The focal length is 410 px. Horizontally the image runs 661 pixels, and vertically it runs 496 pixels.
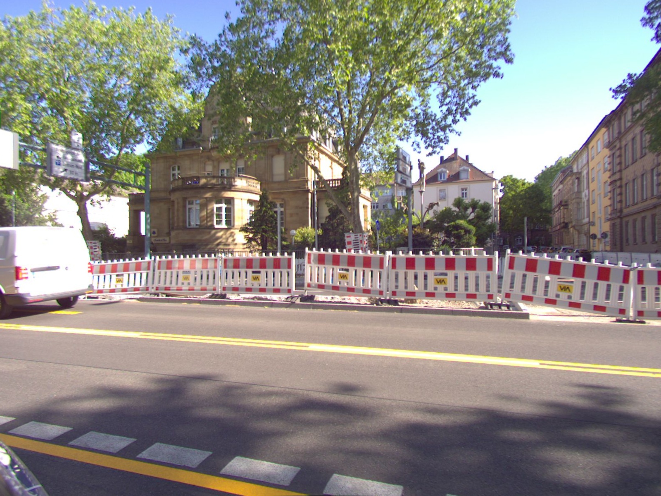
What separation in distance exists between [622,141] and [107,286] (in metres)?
46.8

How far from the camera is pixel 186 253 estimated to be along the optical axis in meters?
31.1

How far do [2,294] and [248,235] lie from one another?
83.6 ft

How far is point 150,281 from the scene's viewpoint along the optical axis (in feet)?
86.4

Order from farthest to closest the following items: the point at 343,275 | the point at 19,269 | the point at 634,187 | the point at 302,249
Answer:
the point at 634,187 → the point at 302,249 → the point at 343,275 → the point at 19,269

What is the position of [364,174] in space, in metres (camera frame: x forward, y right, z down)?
(28.42, 2.30, -4.93)

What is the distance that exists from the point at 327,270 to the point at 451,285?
7.65 meters

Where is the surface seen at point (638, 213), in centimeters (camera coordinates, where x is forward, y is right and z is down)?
(3620, 2679, -298)

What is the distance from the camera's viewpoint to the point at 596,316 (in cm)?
818

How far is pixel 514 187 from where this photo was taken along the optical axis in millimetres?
64330

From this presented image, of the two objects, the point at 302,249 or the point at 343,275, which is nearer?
the point at 343,275

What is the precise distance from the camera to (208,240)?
107 ft

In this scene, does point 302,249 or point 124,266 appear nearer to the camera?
point 124,266

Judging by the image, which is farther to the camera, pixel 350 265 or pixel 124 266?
pixel 124 266

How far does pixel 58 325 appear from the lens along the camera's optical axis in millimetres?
7947

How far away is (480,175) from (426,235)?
134 feet

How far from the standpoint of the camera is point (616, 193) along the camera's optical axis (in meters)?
43.0

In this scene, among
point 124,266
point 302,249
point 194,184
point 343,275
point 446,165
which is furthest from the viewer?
point 446,165

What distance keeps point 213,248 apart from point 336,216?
1067 centimetres

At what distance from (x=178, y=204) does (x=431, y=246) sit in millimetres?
20274

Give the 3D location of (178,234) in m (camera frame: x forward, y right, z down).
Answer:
(33.19, -12.30, -1.01)

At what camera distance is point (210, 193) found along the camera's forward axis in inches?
1283

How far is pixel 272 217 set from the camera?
30.0 meters
